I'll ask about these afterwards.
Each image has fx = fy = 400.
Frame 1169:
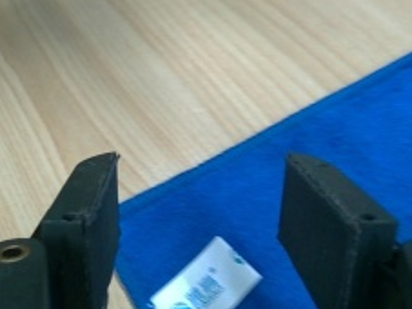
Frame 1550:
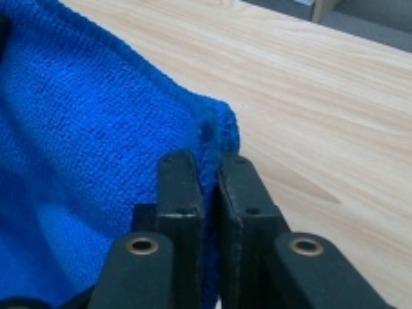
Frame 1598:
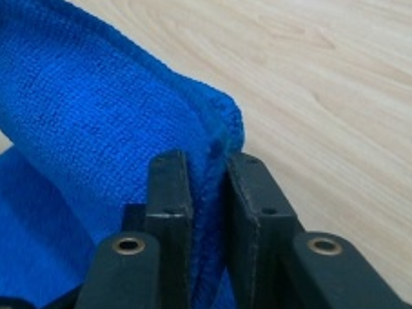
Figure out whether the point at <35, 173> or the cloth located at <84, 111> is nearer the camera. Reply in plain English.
The cloth located at <84, 111> is the nearer one.
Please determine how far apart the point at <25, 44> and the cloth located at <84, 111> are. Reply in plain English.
Best guess: 4.2 cm.
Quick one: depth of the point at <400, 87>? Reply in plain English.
It's roughly 25.1 cm from the lens.
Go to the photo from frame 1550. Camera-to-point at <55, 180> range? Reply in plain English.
Its depth is about 12.2 cm.
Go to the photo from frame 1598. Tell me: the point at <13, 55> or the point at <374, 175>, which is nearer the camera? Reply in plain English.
That would be the point at <13, 55>.
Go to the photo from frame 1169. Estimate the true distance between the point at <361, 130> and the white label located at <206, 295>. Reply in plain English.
approx 10.1 cm
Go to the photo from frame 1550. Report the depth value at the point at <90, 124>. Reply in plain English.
Approximately 11.3 cm.
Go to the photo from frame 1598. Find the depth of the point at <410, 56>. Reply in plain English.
Roughly 27.1 cm.
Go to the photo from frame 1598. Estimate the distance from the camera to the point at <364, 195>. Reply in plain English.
Somewhere near 20.0 cm.
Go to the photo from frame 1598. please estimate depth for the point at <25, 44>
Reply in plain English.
It's roughly 12.8 cm from the lens.
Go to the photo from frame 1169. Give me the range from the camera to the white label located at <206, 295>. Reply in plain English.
13.8 cm, roughly.
